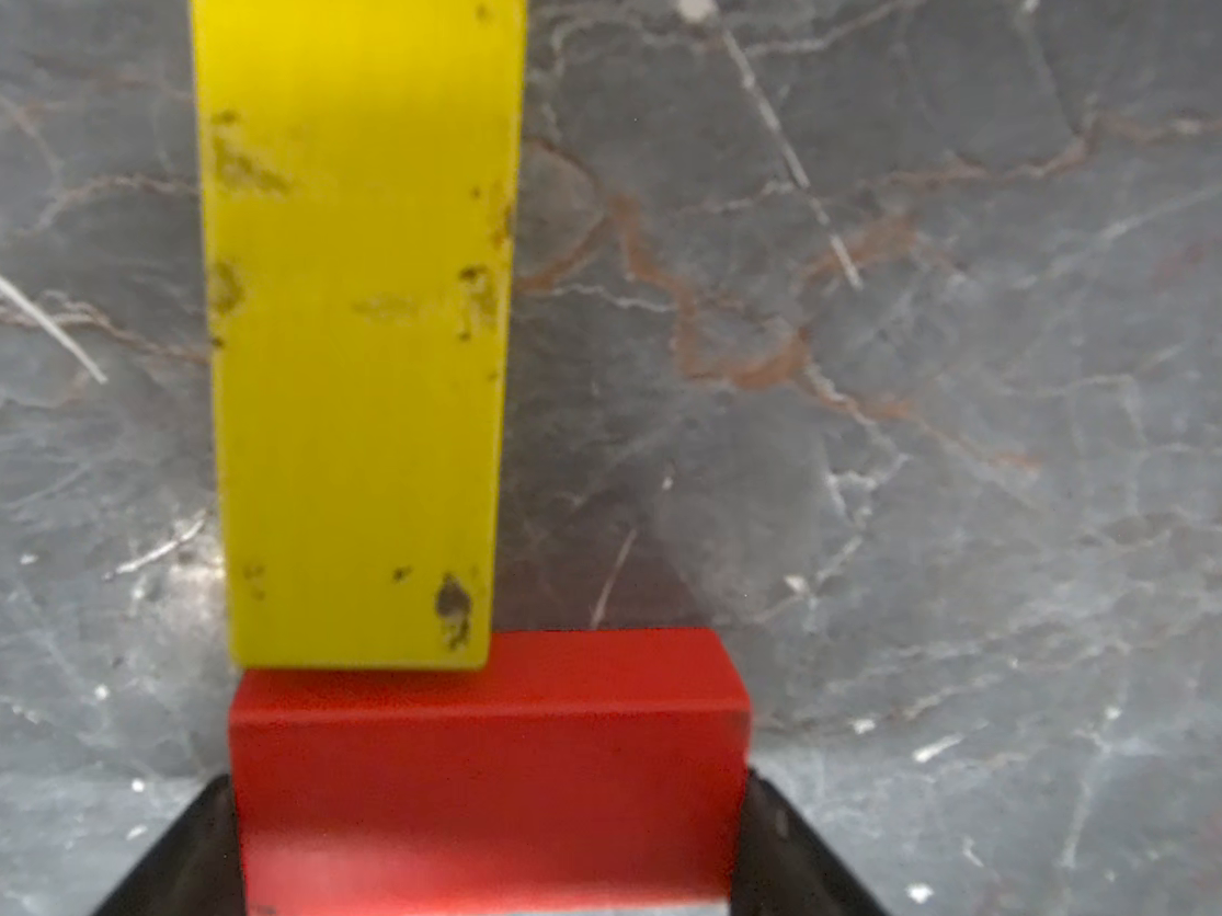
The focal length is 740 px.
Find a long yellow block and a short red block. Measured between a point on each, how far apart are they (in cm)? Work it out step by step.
Long yellow block: pixel (358, 189), depth ≈ 6.4 cm
Short red block: pixel (488, 778), depth ≈ 8.2 cm
Difference in the image plane ≈ 5.7 cm
Depth difference = 8.2 − 6.4 = 1.8 cm
Distance = √(difference in the image plane² + depth difference²) = √(5.7² + 1.8²) = 6.0 cm
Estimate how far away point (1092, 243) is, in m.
0.085
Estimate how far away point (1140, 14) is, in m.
0.078
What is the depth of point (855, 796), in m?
0.106
